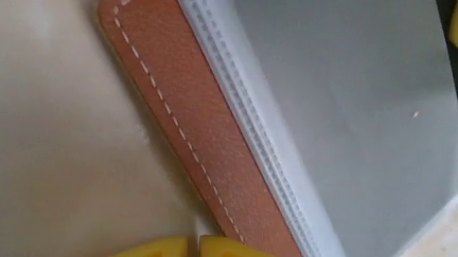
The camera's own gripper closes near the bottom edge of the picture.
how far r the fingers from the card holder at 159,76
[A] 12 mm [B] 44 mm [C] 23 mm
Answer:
[B] 44 mm
